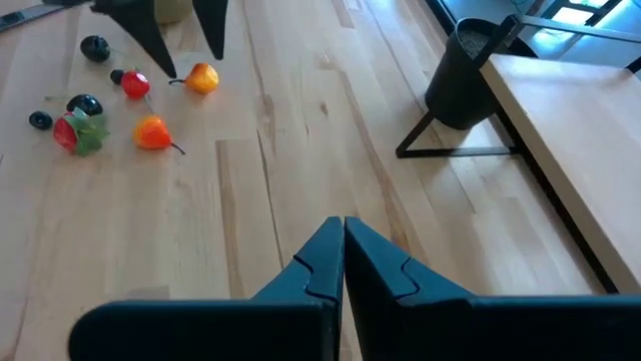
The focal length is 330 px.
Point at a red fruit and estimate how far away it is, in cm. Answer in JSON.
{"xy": [65, 136], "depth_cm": 26.1}
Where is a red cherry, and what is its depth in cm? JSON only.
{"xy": [134, 83], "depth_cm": 31.1}
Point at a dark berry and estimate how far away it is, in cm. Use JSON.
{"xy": [94, 45], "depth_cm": 32.0}
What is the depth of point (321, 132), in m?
0.367
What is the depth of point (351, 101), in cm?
40.8
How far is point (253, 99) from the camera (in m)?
0.365
